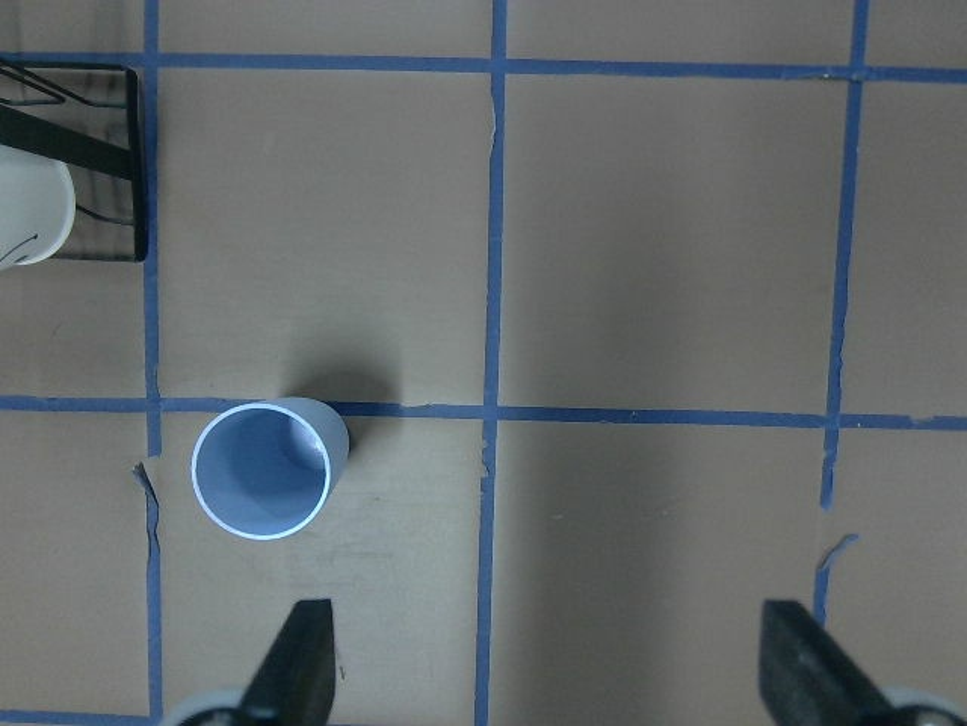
> From the tips of the fingers, how far forward along the approach axis is the cup at (x=269, y=460)? A rough figure will do.
315 millimetres
> Operator question: is the cup at (x=269, y=460) on the right of the gripper? (yes/no)
no
